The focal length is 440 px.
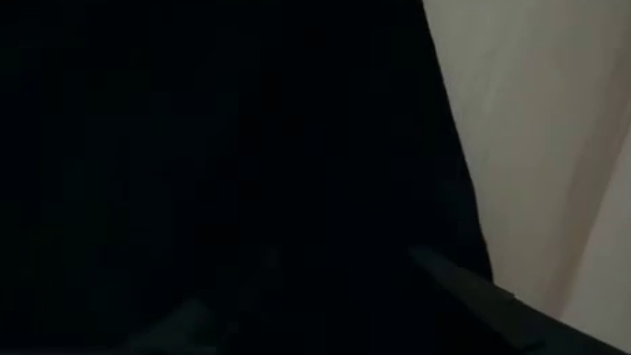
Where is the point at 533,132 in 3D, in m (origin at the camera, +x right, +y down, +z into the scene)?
(0.087, -0.018, 0.179)

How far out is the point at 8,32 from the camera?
0.180 m

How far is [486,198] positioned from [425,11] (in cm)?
8.0

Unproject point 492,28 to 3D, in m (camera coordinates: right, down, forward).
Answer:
(0.072, -0.061, 0.183)

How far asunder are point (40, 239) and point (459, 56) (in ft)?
0.601

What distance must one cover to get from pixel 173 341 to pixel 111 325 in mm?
128

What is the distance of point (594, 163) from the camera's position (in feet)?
0.579

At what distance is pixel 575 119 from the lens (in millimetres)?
178

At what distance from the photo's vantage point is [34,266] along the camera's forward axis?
0.559 ft

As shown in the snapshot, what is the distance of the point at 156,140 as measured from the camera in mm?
178

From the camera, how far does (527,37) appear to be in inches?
7.17

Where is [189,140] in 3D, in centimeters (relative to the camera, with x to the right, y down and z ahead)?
(-5.0, -1.5, 17.6)

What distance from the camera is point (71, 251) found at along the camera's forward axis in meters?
0.172

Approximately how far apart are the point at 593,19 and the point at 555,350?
0.171m

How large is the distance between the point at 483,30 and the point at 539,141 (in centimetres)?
5.0

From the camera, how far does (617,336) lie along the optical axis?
0.559 ft

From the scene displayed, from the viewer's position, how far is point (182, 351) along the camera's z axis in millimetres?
57

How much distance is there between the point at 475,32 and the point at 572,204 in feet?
0.260
